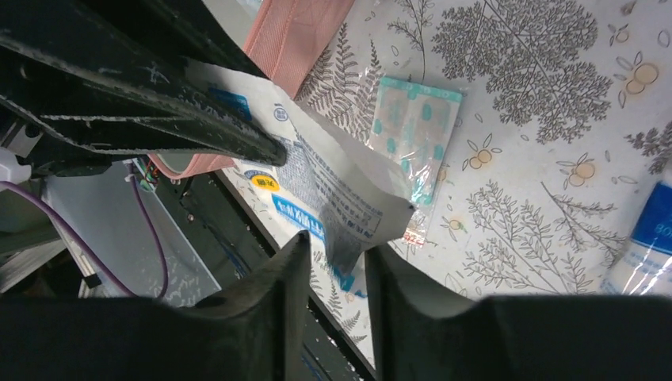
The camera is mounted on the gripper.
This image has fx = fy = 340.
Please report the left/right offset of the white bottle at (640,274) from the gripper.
6.6 inches right

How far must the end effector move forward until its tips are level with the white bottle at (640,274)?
0.2 inches

